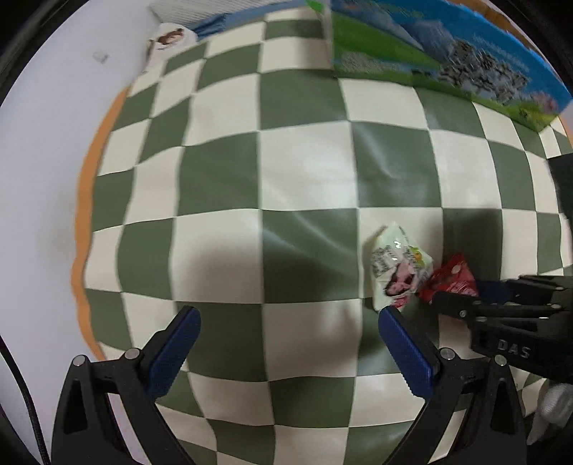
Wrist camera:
At what distance from the camera does the checkered tablecloth located at 304,168 appear?
169 millimeters

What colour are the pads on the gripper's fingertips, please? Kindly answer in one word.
Blue

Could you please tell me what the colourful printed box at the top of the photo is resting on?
The colourful printed box is on the checkered surface.

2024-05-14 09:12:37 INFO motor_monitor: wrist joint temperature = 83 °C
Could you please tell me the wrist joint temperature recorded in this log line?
83 °C

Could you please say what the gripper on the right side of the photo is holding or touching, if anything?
A small red wrapped item

Measure pixel 347,263 to the checkered tablecloth located at 304,168, straight line.
81 millimeters

how much farther is pixel 217,205 compared to pixel 409,377
112 millimeters

